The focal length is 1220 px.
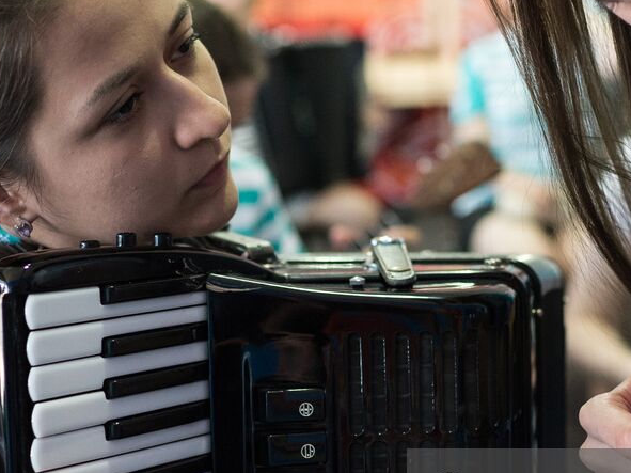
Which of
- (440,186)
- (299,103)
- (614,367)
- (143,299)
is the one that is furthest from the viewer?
(299,103)

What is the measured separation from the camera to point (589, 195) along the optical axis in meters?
1.11

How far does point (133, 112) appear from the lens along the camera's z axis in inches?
43.6

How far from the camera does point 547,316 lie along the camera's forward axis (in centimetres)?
108

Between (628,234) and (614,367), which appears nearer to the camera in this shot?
(628,234)

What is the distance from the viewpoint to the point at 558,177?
3.72 ft

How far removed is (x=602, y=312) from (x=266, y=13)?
8.50 feet

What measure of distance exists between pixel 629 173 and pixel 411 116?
11.1ft

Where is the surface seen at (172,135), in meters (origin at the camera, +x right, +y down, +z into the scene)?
(-0.13, -0.09, 1.11)

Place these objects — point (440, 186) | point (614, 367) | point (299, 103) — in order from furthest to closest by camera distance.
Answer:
point (299, 103)
point (440, 186)
point (614, 367)

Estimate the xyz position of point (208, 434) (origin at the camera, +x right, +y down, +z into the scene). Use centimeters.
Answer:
(-9, 16, 102)

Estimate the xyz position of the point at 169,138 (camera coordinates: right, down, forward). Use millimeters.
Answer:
(-132, -89, 1112)

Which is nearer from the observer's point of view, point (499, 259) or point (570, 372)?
point (499, 259)

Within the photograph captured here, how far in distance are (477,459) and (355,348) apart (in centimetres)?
14

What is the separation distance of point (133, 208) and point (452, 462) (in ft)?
1.20

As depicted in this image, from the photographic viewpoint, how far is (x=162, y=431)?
39.1 inches

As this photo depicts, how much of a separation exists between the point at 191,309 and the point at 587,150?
1.28 feet

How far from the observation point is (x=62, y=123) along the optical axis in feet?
3.60

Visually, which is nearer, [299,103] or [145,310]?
[145,310]

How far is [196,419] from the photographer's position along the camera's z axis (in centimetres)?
101

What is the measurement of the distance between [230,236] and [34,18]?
0.27m

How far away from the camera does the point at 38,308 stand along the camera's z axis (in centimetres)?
93

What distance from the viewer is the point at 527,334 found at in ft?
3.43
